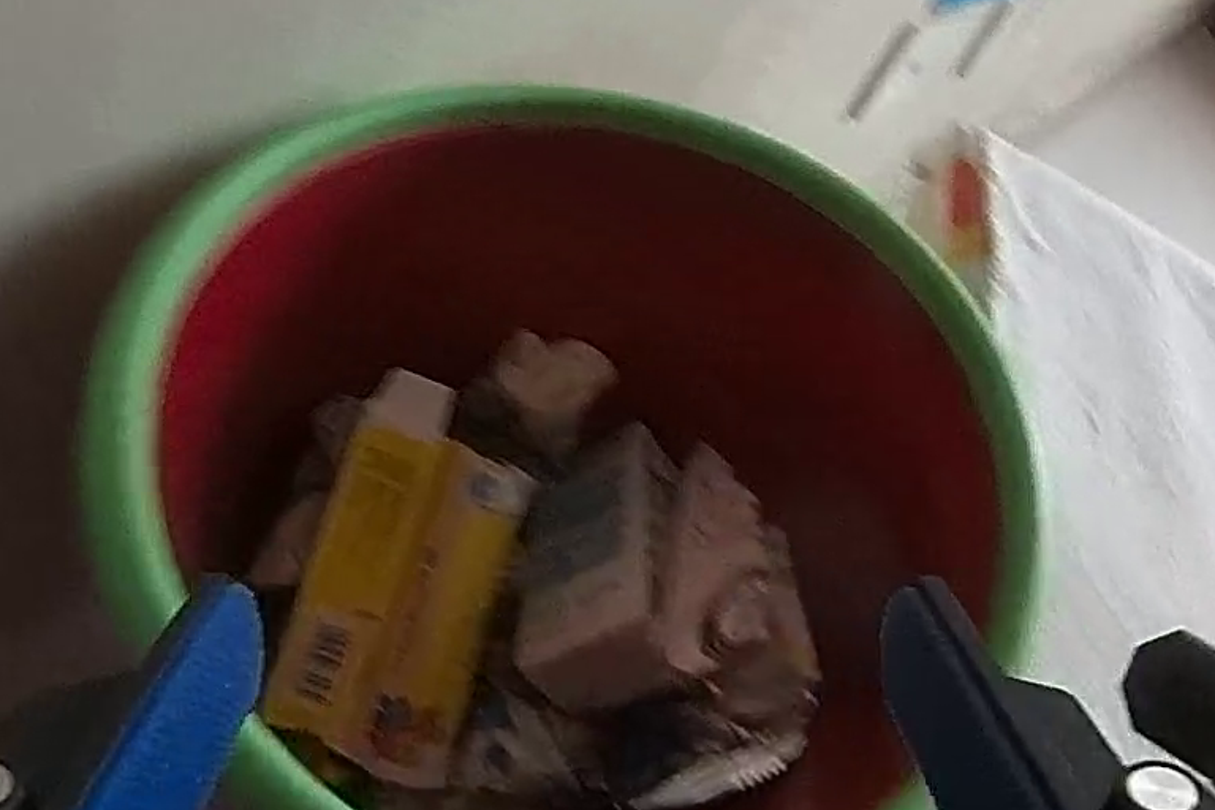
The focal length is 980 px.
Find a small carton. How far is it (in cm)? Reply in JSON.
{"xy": [382, 502], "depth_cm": 32.3}
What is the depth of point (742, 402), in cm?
34.7
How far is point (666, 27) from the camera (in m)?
0.381
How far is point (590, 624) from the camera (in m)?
0.313
